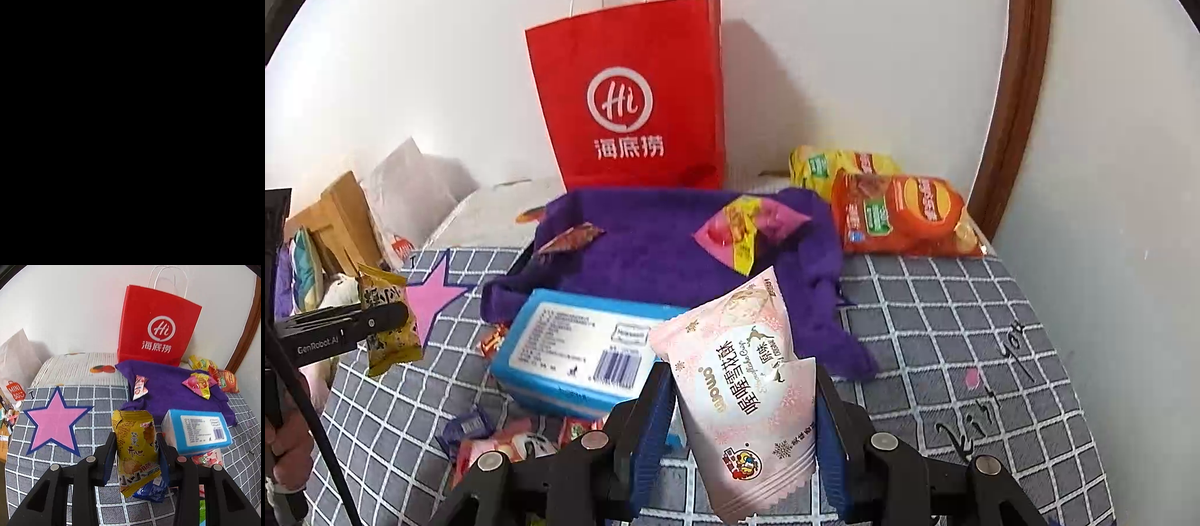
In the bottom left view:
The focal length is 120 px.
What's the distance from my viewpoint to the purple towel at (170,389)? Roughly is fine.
0.36 m
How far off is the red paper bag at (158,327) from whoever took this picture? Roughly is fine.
0.31 m
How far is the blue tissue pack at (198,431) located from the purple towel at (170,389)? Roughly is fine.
0.18 m
